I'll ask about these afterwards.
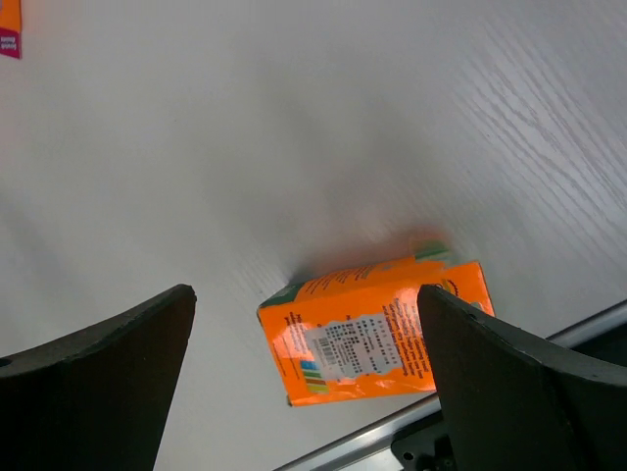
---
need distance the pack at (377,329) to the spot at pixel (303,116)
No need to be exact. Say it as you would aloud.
Fourteen centimetres

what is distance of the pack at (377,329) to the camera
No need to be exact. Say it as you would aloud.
Twenty-one centimetres

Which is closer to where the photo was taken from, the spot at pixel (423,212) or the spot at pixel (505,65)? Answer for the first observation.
The spot at pixel (505,65)

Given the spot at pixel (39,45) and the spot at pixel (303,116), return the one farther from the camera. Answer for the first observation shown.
The spot at pixel (39,45)

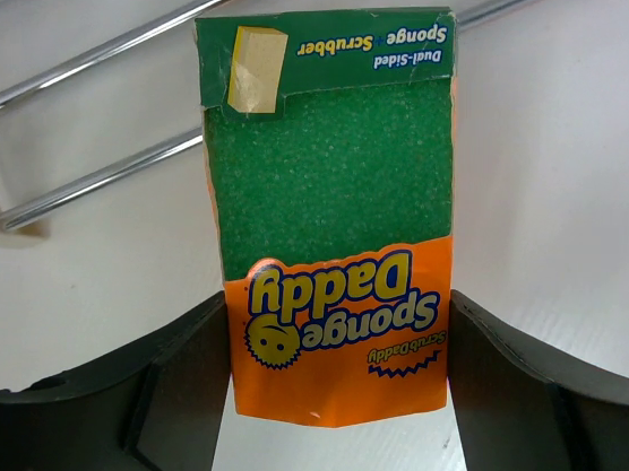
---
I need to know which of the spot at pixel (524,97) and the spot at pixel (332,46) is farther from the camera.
The spot at pixel (524,97)

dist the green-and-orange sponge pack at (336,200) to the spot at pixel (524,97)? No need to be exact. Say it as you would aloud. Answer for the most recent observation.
Fourteen centimetres

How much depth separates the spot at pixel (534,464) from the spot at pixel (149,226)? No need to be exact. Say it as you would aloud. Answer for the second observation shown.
Seventeen centimetres

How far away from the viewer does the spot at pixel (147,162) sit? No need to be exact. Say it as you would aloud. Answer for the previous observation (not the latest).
Twenty-nine centimetres

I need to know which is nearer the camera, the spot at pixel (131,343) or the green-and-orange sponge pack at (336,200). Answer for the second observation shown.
The spot at pixel (131,343)

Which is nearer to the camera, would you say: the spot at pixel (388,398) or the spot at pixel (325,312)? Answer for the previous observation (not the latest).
The spot at pixel (325,312)

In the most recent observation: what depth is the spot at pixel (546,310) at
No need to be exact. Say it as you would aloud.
Twenty-one centimetres

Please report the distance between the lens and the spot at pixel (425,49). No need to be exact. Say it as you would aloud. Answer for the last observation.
Twelve centimetres

